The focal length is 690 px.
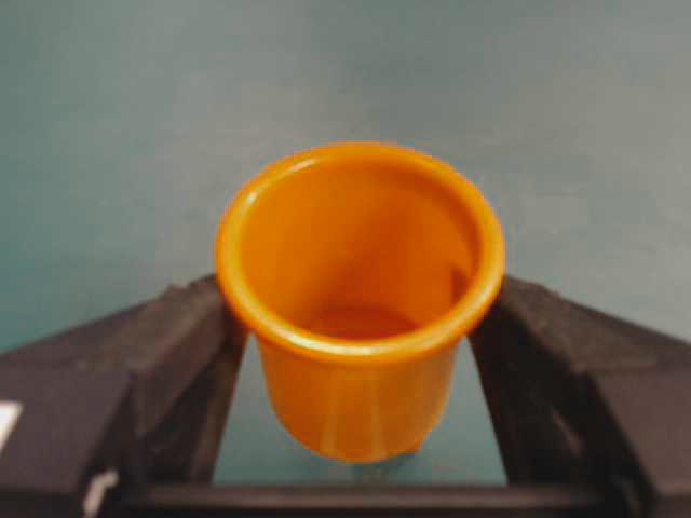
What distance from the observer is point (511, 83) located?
0.342m

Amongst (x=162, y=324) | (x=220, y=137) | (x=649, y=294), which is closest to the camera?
(x=162, y=324)

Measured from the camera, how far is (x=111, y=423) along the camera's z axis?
0.295 feet

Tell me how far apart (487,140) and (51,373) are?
263mm

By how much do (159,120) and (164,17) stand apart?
7.5cm

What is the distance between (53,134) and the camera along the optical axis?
32.5cm

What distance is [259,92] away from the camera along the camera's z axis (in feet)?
1.113

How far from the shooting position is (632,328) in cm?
11.2

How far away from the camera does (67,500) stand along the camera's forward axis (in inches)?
3.34

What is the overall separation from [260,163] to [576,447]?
0.233 meters

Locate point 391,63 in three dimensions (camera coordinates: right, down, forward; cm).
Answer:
(2.9, -9.7, 34.9)

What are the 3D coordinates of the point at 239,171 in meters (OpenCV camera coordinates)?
(-0.043, -0.038, 0.313)

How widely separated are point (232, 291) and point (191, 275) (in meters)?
0.160

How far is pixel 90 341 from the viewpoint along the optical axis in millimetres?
106

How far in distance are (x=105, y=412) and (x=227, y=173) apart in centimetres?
23.0

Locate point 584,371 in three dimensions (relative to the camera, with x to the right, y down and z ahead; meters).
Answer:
(0.036, 0.017, 0.099)

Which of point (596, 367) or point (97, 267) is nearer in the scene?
point (596, 367)

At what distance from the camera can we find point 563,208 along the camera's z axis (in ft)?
0.988

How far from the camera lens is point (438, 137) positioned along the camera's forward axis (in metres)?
0.323

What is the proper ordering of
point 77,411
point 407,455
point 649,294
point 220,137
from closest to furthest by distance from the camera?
point 77,411 < point 407,455 < point 649,294 < point 220,137

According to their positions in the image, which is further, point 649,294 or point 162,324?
point 649,294

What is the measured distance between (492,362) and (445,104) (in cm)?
21.4
